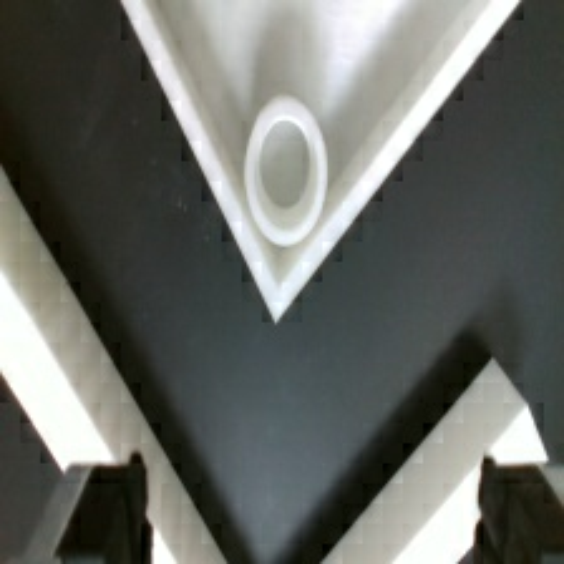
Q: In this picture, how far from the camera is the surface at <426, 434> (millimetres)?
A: 205 mm.
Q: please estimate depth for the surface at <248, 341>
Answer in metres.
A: 0.19 m.
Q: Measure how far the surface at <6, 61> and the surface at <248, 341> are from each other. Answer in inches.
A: 5 in.
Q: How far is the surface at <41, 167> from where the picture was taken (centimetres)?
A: 18 cm.
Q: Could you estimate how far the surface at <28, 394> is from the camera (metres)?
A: 0.16 m.
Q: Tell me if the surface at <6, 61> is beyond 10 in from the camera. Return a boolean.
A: False
